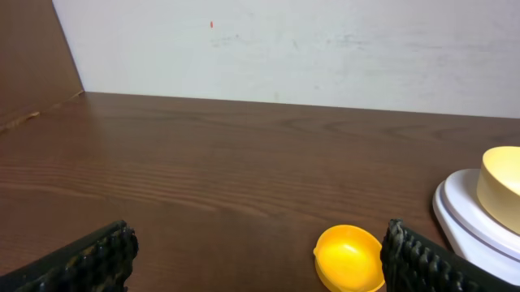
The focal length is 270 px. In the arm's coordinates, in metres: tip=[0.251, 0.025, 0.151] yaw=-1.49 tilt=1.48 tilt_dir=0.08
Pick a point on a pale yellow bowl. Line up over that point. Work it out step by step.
Pale yellow bowl: pixel (500, 177)
Going straight down, the gripper lands: below the picture
Error right in the picture ≈ 0.228 m
Error up in the picture ≈ 0.135 m
Picture right, in the arm's axes = (cos(yaw), sin(yaw)) = (cos(-1.49), sin(-1.49)) = (0.081, -0.997)
Picture up, in the arm's axes = (-sin(yaw), cos(yaw)) = (0.997, 0.081)
Move = error right · picture right + error up · picture up = 0.228 · (0.081, -0.997) + 0.135 · (0.997, 0.081) = (0.153, -0.216) m
Target = tip + move = (0.251, 0.025) + (0.153, -0.216) = (0.404, -0.191) m
Distance to move = √(0.153² + (-0.216)²) = 0.265 m
Lined up before the move (within 0.02 m)? 0.265 ≥ 0.02, so no
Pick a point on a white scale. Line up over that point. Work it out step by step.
White scale: pixel (465, 219)
Going straight down, the gripper lands: below the picture
Error right in the picture ≈ 0.212 m
Error up in the picture ≈ 0.129 m
Picture right, in the arm's axes = (cos(yaw), sin(yaw)) = (cos(-1.49), sin(-1.49)) = (0.081, -0.997)
Picture up, in the arm's axes = (-sin(yaw), cos(yaw)) = (0.997, 0.081)
Move = error right · picture right + error up · picture up = 0.212 · (0.081, -0.997) + 0.129 · (0.997, 0.081) = (0.146, -0.201) m
Target = tip + move = (0.251, 0.025) + (0.146, -0.201) = (0.397, -0.176) m
Distance to move = √(0.146² + (-0.201)²) = 0.248 m
Lined up before the move (within 0.02 m)? 0.248 ≥ 0.02, so no
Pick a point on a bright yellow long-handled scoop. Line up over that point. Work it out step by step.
Bright yellow long-handled scoop: pixel (349, 258)
Going straight down, the gripper lands: below the picture
Error right in the picture ≈ 0.091 m
Error up in the picture ≈ 0.107 m
Picture right, in the arm's axes = (cos(yaw), sin(yaw)) = (cos(-1.49), sin(-1.49)) = (0.081, -0.997)
Picture up, in the arm's axes = (-sin(yaw), cos(yaw)) = (0.997, 0.081)
Move = error right · picture right + error up · picture up = 0.091 · (0.081, -0.997) + 0.107 · (0.997, 0.081) = (0.114, -0.082) m
Target = tip + move = (0.251, 0.025) + (0.114, -0.082) = (0.365, -0.057) m
Distance to move = √(0.114² + (-0.082)²) = 0.140 m
Lined up before the move (within 0.02 m)? 0.140 ≥ 0.02, so no
